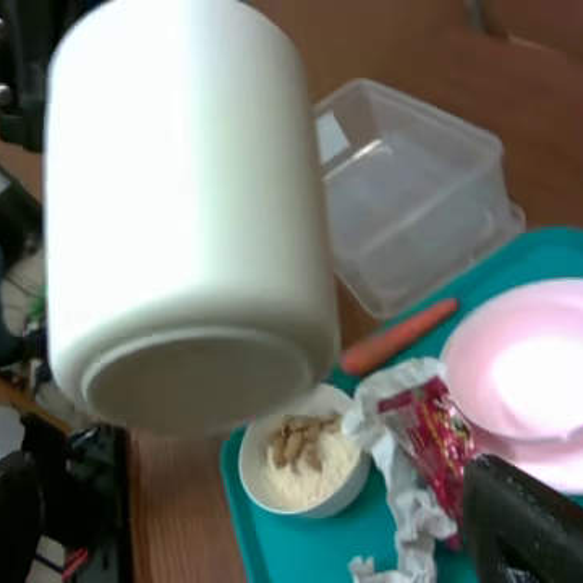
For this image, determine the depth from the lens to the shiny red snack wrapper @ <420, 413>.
approximately 40 centimetres
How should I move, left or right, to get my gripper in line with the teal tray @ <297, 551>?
right
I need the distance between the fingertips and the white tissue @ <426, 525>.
approximately 31 centimetres
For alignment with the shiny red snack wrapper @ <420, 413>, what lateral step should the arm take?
right by 13 centimetres
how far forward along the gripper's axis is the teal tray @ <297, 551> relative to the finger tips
approximately 24 centimetres
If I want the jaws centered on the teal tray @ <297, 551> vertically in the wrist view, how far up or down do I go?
down by 31 centimetres
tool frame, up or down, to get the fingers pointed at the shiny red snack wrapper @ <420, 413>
down
